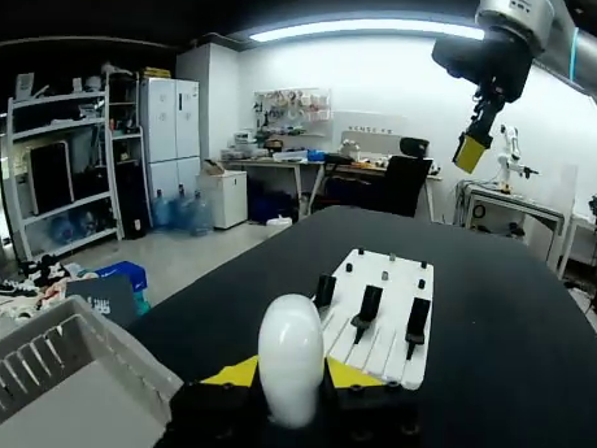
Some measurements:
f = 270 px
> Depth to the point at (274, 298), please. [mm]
371 millimeters
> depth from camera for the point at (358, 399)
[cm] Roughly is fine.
7 centimeters
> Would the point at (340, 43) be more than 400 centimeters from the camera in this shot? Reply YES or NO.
NO
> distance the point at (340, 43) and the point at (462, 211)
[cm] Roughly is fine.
254 centimeters
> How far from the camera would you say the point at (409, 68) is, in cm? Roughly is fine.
269 centimeters
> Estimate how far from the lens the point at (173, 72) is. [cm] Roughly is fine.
347 centimeters
